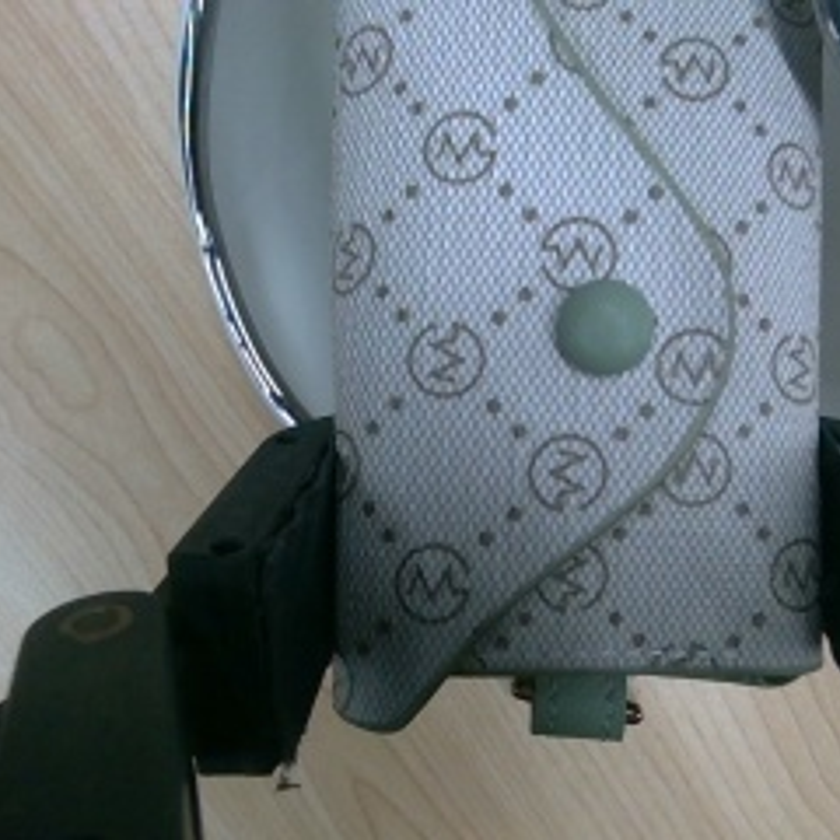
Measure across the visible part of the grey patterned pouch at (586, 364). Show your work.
Real size ≈ 5.4 cm
Endpoints: (337, 364), (813, 364)
Apparent size = 813 - 337 = 476 px
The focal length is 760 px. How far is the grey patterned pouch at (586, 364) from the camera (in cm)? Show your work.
Depth = focal length · real size / apparent size = 760 · 5.4 / 476 = 8.6 cm
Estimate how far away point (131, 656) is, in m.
0.061
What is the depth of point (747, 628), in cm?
8.6
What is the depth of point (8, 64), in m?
0.170
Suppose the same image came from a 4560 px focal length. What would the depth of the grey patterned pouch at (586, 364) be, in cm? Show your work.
Depth = focal length · real size / apparent size = 4560 · 5.4 / 476 = 51.7 cm
